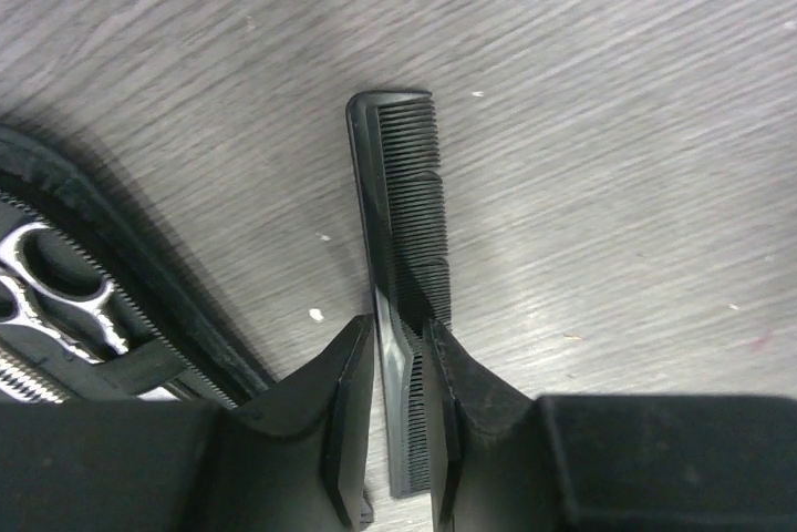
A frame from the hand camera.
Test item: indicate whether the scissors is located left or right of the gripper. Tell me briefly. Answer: Relative to my fingers, the scissors is on my left.
